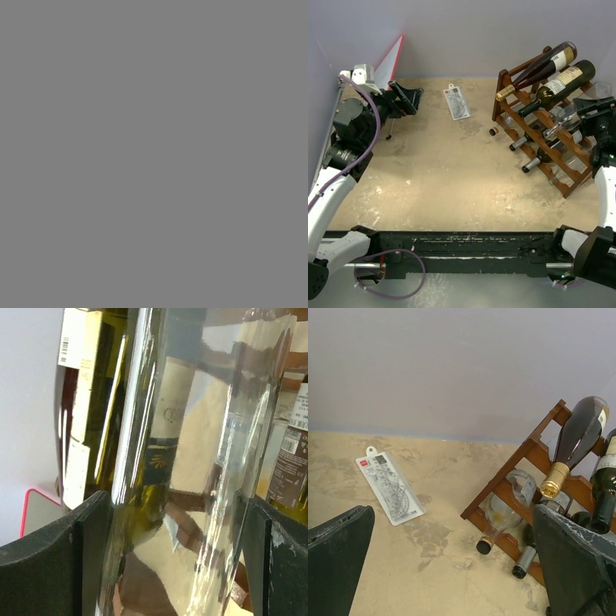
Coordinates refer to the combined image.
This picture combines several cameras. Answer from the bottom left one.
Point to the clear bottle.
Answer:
(190, 431)

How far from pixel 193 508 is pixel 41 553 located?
0.06m

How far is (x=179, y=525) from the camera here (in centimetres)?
11.8

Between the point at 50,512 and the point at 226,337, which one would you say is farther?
the point at 50,512

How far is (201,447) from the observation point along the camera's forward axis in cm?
11.0

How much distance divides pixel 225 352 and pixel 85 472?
0.12 m

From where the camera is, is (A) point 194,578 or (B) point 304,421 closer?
(A) point 194,578

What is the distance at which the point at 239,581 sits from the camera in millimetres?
258

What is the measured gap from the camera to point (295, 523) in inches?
3.84

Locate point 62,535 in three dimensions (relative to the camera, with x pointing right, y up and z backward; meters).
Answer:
(-0.026, -0.021, -0.091)

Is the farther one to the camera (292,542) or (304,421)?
(304,421)

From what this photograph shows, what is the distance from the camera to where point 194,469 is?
0.11 metres

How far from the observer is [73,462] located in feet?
0.67

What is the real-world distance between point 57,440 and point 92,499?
0.19m

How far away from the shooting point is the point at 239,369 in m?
0.10

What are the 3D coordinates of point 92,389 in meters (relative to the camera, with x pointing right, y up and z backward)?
(-0.037, 0.043, -0.186)

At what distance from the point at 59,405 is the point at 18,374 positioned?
286mm

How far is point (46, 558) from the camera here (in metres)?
0.08
